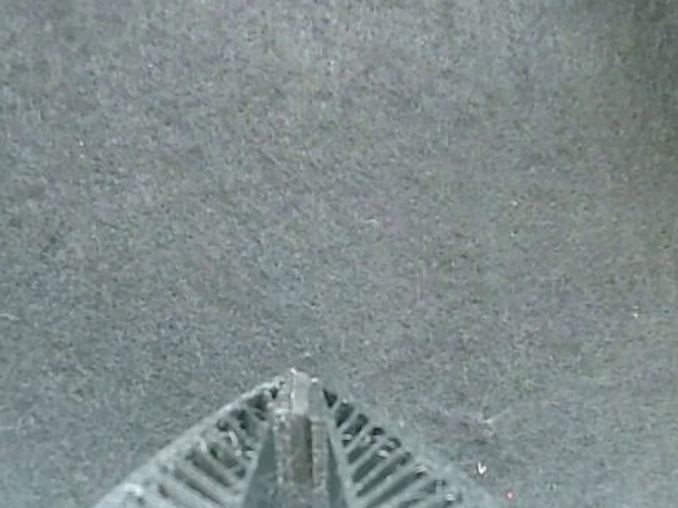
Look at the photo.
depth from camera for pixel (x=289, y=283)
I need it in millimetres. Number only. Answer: 150
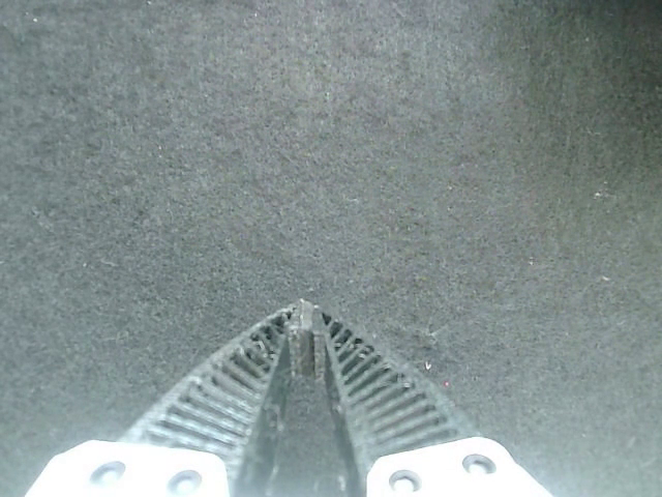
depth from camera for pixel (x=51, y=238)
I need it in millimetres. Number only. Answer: 153
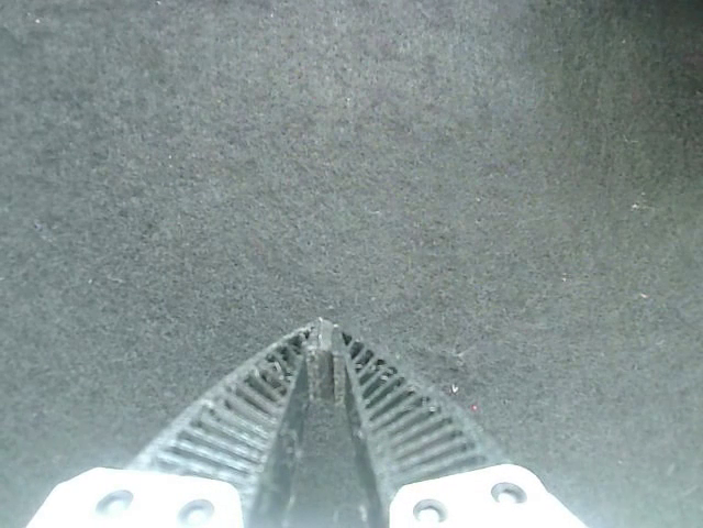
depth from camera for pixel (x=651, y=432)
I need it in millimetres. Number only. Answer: 140
